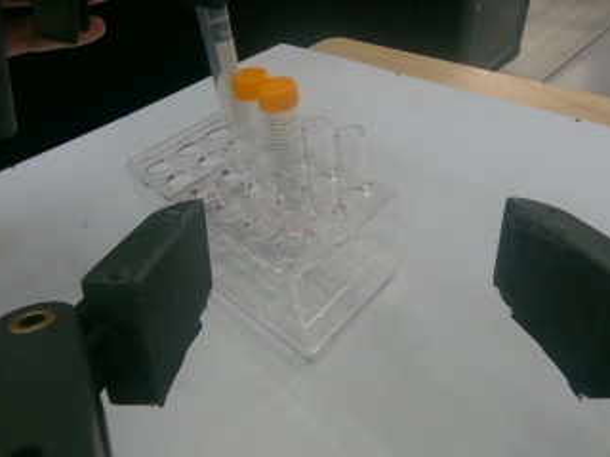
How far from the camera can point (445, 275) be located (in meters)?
0.262

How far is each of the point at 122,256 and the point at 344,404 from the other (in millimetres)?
169

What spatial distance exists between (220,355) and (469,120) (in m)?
0.311

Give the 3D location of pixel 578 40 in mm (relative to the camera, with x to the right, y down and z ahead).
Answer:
(1468, -1009, 2141)

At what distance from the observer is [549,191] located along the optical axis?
1.005 feet

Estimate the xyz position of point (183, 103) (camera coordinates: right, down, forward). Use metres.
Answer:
(-0.141, -0.146, 0.491)

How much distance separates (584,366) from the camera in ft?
0.245

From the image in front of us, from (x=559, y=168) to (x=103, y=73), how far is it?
714 mm

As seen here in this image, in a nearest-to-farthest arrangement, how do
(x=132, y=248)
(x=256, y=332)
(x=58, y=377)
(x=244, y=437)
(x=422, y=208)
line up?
(x=58, y=377) → (x=132, y=248) → (x=244, y=437) → (x=256, y=332) → (x=422, y=208)

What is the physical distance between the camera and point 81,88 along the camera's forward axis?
0.706 metres

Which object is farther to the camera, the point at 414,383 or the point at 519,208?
the point at 414,383

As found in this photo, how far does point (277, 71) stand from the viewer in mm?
528

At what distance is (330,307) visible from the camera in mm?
225

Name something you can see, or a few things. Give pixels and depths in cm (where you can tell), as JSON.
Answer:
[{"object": "orange-capped tubes", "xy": [281, 96], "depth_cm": 20.9}, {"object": "clear rack", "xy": [319, 284]}]

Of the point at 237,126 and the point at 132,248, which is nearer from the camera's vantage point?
the point at 132,248

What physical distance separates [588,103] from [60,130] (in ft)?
2.513

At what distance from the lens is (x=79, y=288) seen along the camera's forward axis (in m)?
0.295

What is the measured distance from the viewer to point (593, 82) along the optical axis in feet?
5.916
